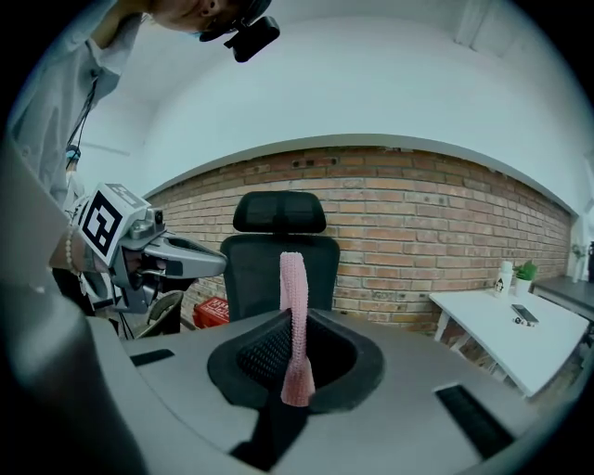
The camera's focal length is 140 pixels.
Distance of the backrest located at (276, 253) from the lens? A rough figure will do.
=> 63cm
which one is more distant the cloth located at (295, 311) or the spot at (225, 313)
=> The spot at (225, 313)
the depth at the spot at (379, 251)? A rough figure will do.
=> 63cm
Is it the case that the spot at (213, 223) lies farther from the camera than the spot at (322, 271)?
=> Yes
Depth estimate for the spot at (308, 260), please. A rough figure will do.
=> 64cm
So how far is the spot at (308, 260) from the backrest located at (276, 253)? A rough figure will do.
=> 15cm
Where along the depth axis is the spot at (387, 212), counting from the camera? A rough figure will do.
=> 61cm
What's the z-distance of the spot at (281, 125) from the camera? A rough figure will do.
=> 58cm
